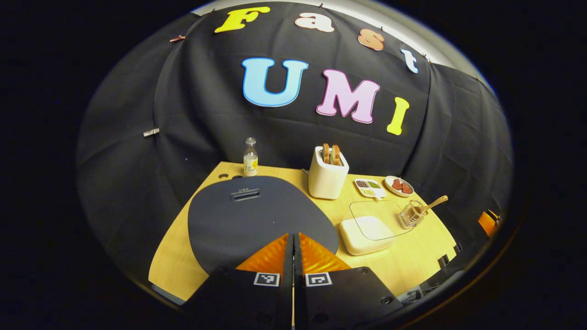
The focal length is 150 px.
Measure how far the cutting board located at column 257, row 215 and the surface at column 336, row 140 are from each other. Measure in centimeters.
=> 67.6 cm
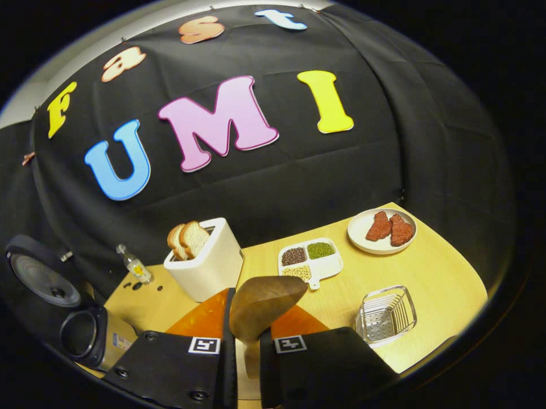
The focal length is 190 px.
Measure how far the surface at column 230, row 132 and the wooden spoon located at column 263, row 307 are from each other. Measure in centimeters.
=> 59.8 cm
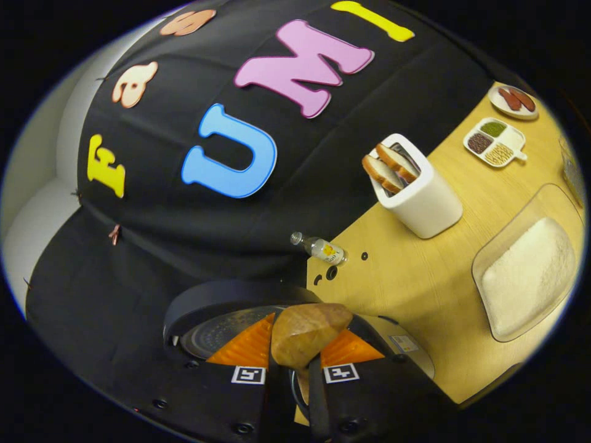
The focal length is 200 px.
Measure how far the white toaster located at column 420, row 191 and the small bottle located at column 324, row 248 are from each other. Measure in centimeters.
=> 35.8 cm
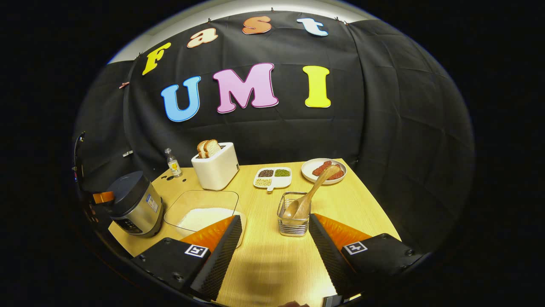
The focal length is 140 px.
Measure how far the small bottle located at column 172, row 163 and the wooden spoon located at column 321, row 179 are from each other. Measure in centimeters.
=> 75.1 cm
